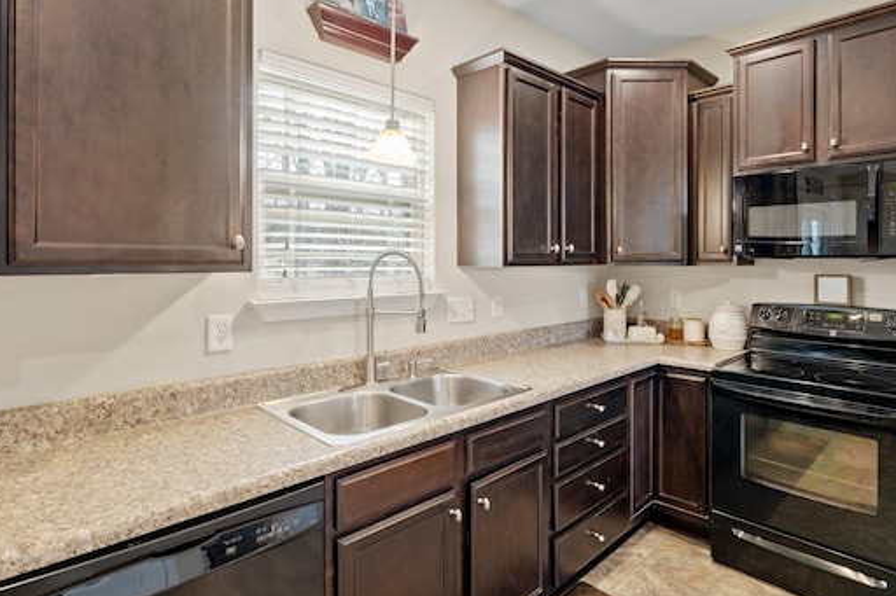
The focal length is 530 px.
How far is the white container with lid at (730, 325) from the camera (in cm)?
296.7
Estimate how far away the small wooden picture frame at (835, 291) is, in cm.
271.9
